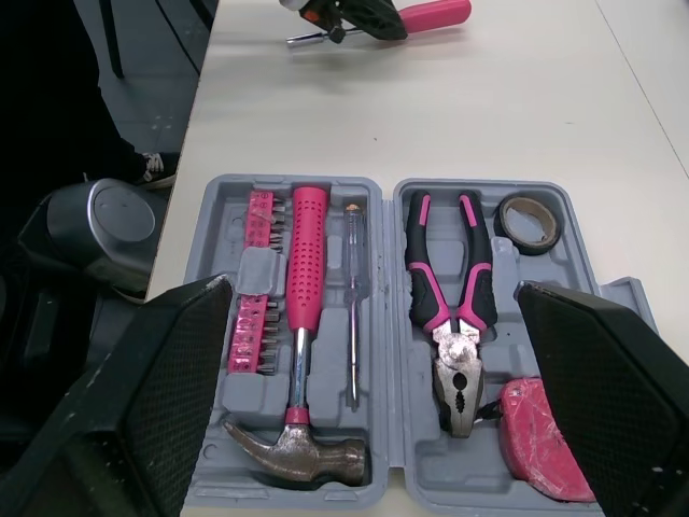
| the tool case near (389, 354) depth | 8.9 inches. |
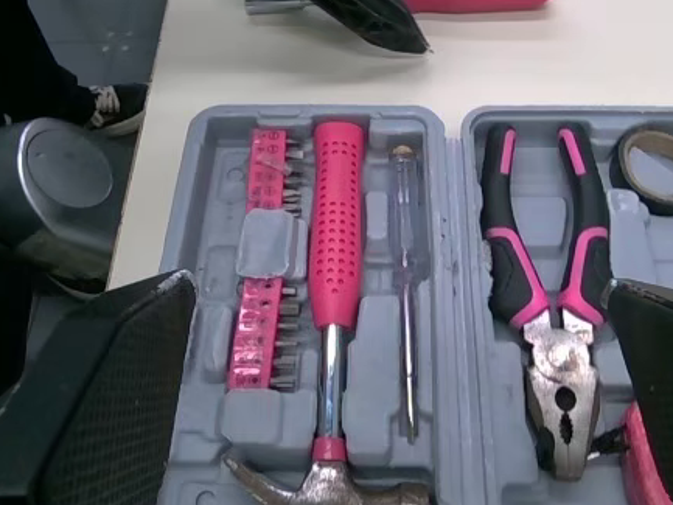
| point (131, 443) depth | 2.9 inches. |
